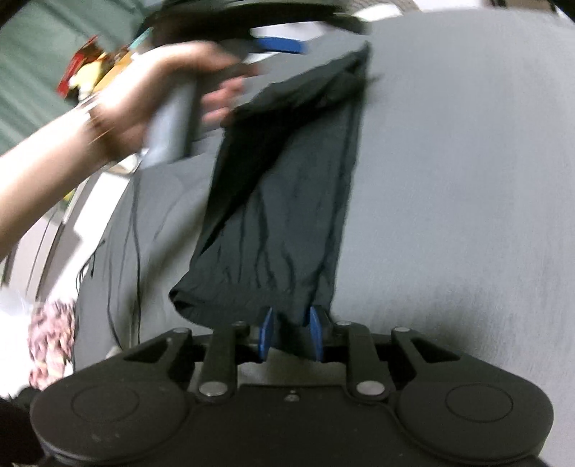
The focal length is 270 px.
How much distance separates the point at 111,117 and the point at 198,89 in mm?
67

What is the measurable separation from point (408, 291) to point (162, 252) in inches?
13.44

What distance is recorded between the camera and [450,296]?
0.427 feet

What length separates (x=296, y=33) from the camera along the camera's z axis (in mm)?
1118

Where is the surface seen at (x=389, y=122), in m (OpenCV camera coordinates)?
(0.084, -0.111, 0.207)

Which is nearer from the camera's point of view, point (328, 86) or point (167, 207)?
point (328, 86)

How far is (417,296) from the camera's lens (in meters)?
0.143

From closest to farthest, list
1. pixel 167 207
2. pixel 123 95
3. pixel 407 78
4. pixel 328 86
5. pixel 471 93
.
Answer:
pixel 123 95 → pixel 471 93 → pixel 407 78 → pixel 328 86 → pixel 167 207

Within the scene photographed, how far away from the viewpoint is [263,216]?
0.810 ft

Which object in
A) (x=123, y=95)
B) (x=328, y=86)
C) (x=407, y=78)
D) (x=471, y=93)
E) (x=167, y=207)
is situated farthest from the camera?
(x=167, y=207)

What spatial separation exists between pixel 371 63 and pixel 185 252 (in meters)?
0.333

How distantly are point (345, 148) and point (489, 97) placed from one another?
5.61 inches

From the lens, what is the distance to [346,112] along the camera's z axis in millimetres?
243

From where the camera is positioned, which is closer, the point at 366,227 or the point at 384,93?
the point at 366,227

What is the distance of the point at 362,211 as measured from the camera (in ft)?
0.618

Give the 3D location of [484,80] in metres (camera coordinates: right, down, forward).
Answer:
(0.172, -0.152, 0.159)

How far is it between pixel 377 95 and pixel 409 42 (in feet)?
0.399

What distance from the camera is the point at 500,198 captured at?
5.06 inches

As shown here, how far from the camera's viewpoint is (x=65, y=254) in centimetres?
64.2

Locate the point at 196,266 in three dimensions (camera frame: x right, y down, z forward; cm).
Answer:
(-10.3, 1.8, 27.1)

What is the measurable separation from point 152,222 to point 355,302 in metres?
0.417

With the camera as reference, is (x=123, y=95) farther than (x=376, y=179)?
No

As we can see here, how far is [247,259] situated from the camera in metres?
0.227
